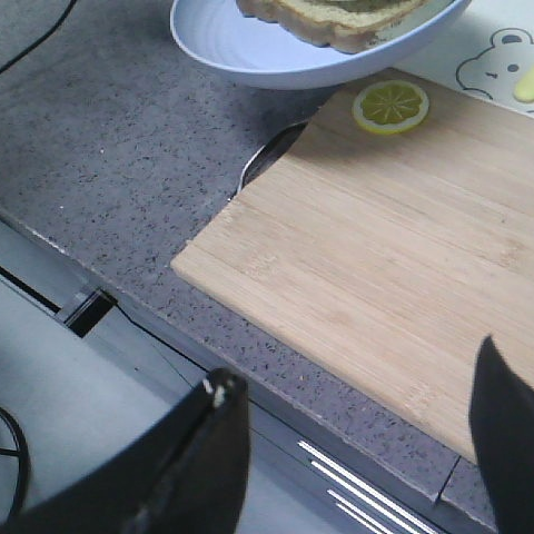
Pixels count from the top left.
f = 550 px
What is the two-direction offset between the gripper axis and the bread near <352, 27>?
You'd go 0.0 cm to the left and 8.4 cm up.
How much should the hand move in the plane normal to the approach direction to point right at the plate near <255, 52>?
The in-plane displacement from the gripper axis to the plate near <255, 52> amounts to 7.3 cm to the left and 6.7 cm up.
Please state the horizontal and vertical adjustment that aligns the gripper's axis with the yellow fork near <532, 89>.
14.2 cm to the right and 4.0 cm up to line up with the yellow fork near <532, 89>.
